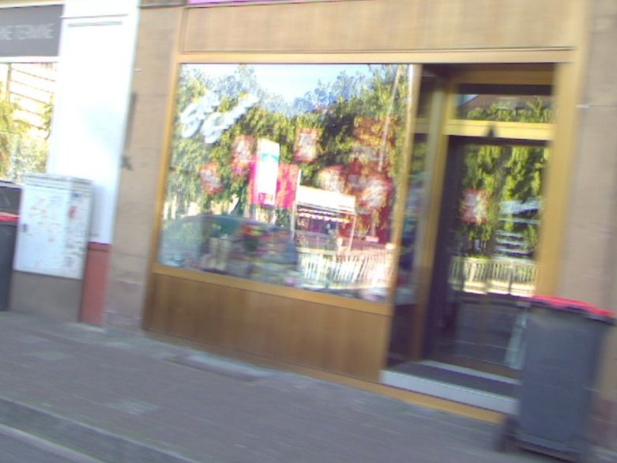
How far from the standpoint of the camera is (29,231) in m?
8.44

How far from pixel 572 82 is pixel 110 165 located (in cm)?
484

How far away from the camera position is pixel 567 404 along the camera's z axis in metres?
5.20

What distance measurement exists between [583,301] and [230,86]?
528 cm

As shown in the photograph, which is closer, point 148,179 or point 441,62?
point 441,62

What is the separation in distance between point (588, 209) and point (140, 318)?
14.8 ft

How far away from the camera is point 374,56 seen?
686 cm

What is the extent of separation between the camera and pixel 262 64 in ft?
24.2

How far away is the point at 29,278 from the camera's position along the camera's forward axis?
27.6 feet

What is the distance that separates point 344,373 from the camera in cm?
678

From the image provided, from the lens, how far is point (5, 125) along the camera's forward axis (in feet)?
44.7

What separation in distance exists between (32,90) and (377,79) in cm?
874

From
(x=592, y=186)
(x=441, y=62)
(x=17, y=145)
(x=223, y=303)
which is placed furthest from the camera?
(x=17, y=145)

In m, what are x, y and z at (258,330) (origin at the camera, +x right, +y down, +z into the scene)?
(-0.47, 0.89, 7.24)

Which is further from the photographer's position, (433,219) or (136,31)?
(136,31)

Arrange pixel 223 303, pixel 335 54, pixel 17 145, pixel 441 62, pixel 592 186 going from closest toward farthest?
pixel 592 186 < pixel 441 62 < pixel 335 54 < pixel 223 303 < pixel 17 145

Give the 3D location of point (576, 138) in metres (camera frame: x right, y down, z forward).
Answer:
(2.01, -0.67, 5.94)

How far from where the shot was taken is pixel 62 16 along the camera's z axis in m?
9.32

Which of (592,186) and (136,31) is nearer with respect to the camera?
(592,186)

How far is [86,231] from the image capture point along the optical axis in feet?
27.5

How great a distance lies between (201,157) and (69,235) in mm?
1598

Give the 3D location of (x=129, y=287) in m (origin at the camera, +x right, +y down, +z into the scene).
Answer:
(-1.88, 0.57, 8.11)

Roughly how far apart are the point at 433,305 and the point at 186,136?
9.64 feet
